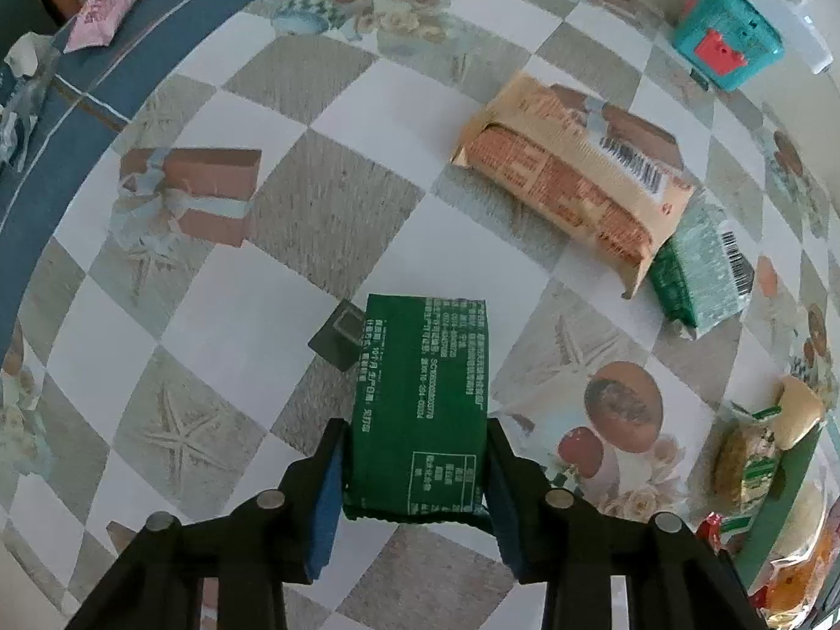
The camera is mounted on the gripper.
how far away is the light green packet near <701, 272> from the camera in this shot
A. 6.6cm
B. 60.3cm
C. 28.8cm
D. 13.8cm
D. 13.8cm
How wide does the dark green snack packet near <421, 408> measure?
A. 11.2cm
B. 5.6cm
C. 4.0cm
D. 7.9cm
C. 4.0cm
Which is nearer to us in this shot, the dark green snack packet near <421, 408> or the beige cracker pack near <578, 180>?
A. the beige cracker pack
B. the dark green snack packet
B. the dark green snack packet
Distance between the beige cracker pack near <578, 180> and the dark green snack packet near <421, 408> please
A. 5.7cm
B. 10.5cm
B. 10.5cm
